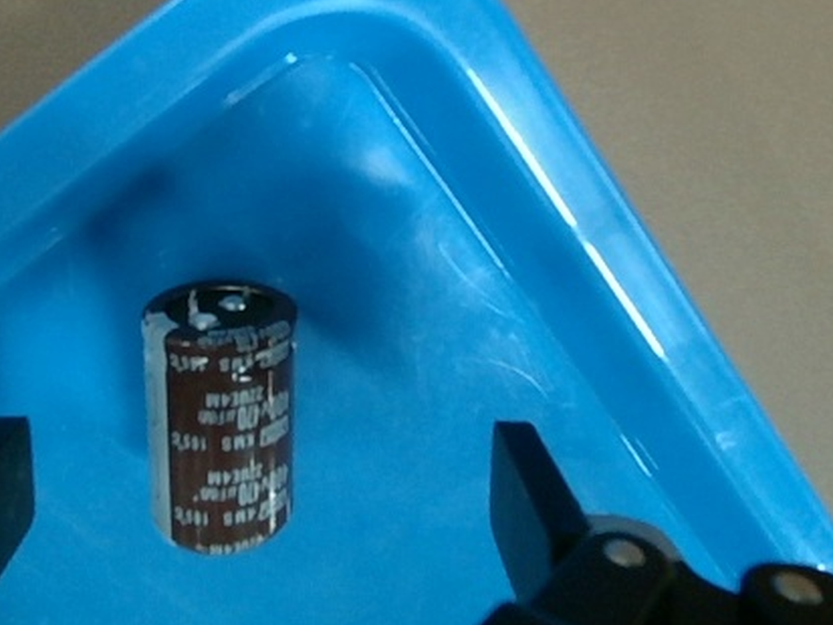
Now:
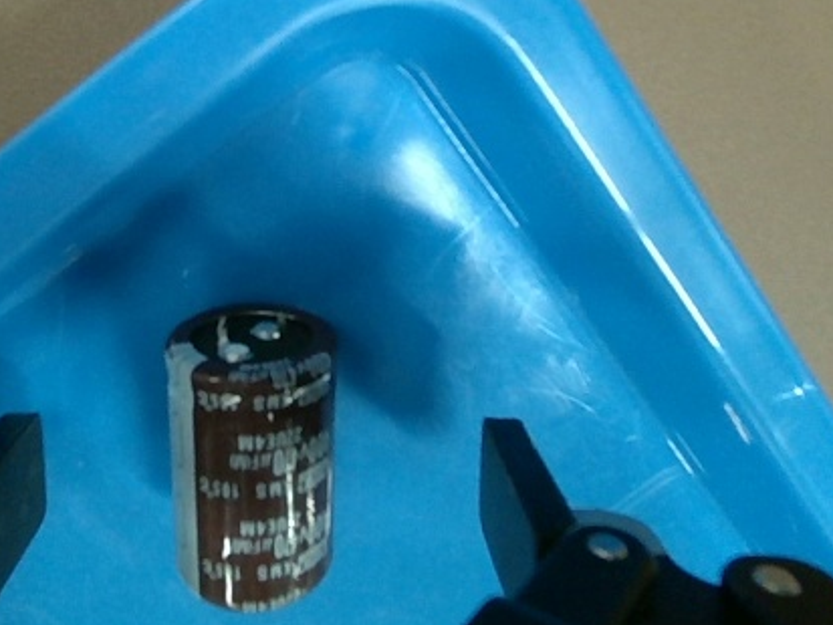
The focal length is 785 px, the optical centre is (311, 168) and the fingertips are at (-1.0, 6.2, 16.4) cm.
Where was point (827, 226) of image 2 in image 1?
[743, 213]
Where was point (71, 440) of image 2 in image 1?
[55, 402]
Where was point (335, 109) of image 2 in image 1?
[297, 103]
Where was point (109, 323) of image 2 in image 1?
[92, 293]
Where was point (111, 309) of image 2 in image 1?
[94, 280]
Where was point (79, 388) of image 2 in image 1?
[63, 352]
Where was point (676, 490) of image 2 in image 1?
[614, 461]
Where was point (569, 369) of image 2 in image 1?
[510, 341]
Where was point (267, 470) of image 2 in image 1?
[232, 425]
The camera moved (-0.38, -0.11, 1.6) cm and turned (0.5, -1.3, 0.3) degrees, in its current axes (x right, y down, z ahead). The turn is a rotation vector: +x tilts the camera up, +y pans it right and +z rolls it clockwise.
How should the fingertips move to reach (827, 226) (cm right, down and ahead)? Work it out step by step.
Match in image 1: (743, 213)
Lens distortion: small
With the camera's turn undone = (743, 213) rotated by (-0.5, 1.3, -0.3) degrees = (767, 218)
Shift in x = 767 - 827 = -60 px
Pixels from centre = 767 - 311 = 456 px
Depth = (focal length × move right - pixels from centre × move ahead) / shift = (785 × (-0.38) - 456 × 1.6) / (-60) = (-298.3 - 729.6) / (-60) = -1027.9 / (-60) = 17.1 cm
Right of the camera ≈ 11.4 cm
Down from the camera ≈ 1.3 cm
From the fingertips = (right, down, depth) - fingertips = (11.4, 1.3, 17.1) - (-1.0, 6.2, 16.4) = (12.4, -4.9, 0.7) cm
Between the fingers? no
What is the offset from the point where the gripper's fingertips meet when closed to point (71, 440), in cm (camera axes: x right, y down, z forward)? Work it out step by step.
Match in image 1: (55, 402)
Lens distortion: small
With the camera's turn undone = (55, 402) rotated by (-0.5, 1.3, -0.3) degrees = (75, 409)
Shift in y = 409 - 440 = -31 px
Pixels from centre = 409 - 168 = 241 px
Depth = (focal length × move down - pixels from centre × move ahead) / shift = (785 × (-0.11) - 241 × 1.6) / (-31) = (-86.35 - 385.6) / (-31) = -471.95 / (-31) = 15.2 cm
Right of the camera = (x - centre x) × depth / focal length = (71 - 311) × 15.2 / 785 = -4.6 cm
Down from the camera = (y - centre y) × depth / focal length = (440 - 168) × 15.2 / 785 = 5.3 cm
From the fingertips = (right, down, depth) - fingertips = (-4.6, 5.3, 15.2) - (-1.0, 6.2, 16.4) = (-3.6, -0.9, -1.2) cm
Between the fingers? maybe
